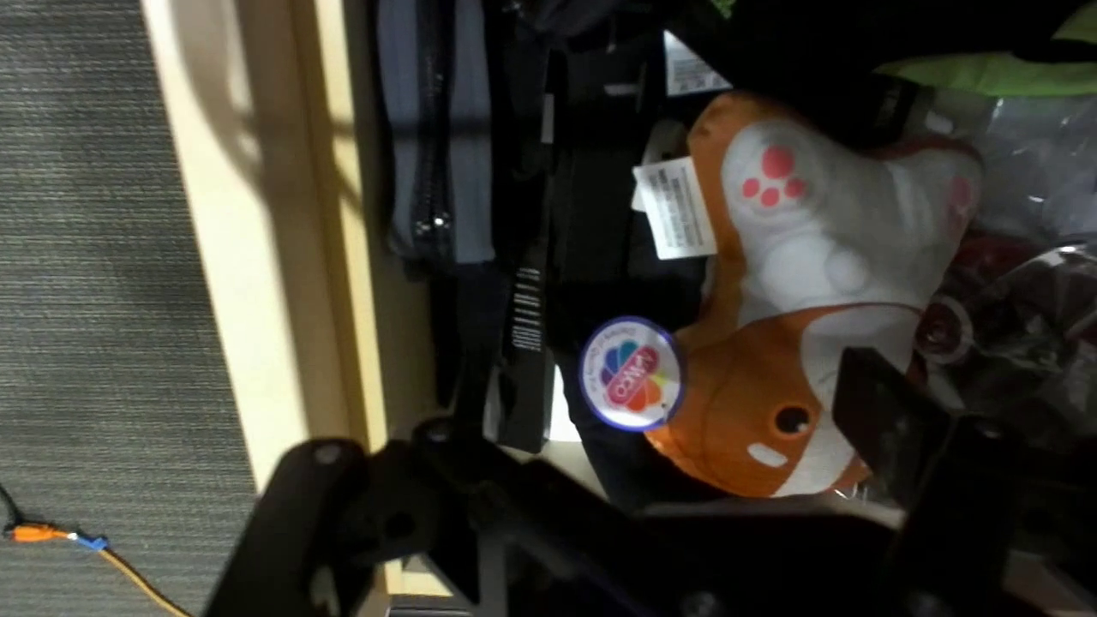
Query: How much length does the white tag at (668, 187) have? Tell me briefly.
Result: Maybe 32 mm.
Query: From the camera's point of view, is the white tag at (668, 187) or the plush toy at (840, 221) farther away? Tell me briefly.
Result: The white tag is deeper.
